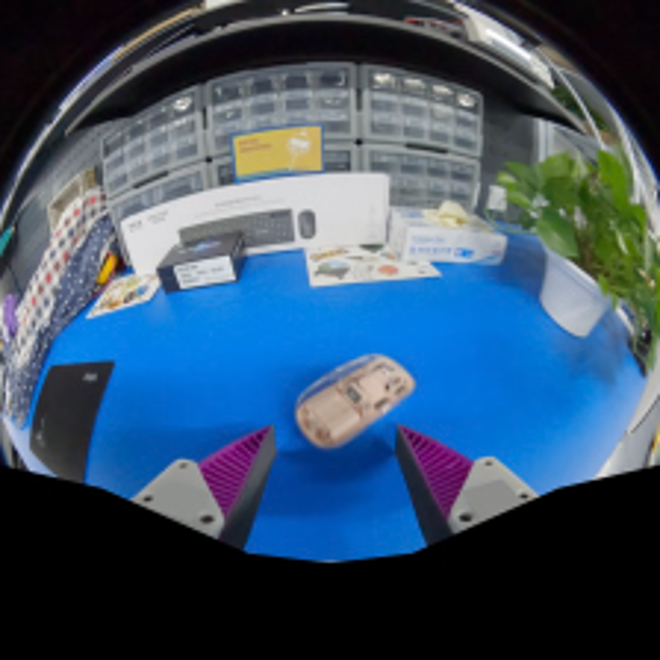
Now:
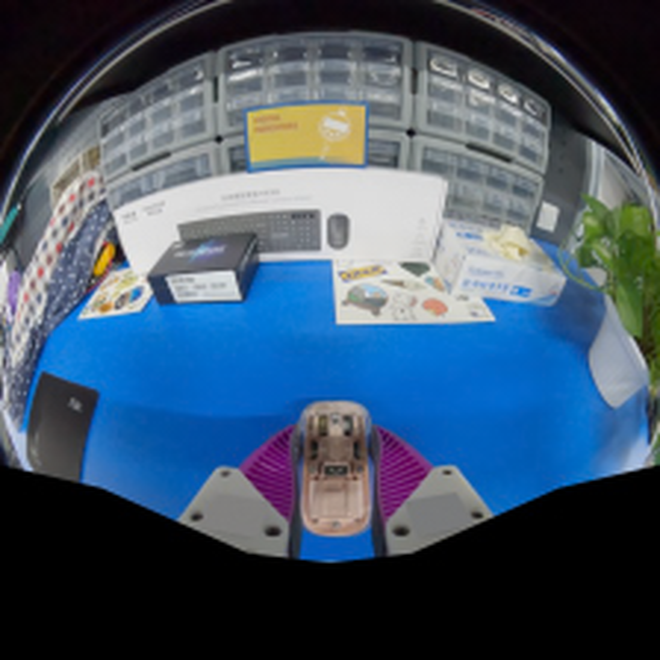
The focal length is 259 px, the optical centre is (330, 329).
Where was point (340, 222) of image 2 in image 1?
[308, 217]
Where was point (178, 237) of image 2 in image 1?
[178, 240]
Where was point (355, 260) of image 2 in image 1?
[322, 247]
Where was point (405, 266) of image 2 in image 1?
[363, 247]
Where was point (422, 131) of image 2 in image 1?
[368, 139]
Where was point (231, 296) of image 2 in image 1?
[227, 277]
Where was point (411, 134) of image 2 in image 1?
[358, 143]
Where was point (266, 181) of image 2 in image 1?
[249, 189]
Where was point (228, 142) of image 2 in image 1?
[216, 162]
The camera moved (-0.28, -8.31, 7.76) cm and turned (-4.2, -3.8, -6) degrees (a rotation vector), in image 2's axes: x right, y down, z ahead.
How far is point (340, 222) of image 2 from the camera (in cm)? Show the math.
In image 1: (308, 217)
Lens distortion: too large to triangulate
Estimated depth: about 33.2 cm
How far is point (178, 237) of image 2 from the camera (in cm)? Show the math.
In image 1: (178, 240)
Lens distortion: too large to triangulate
Estimated depth: about 33.7 cm
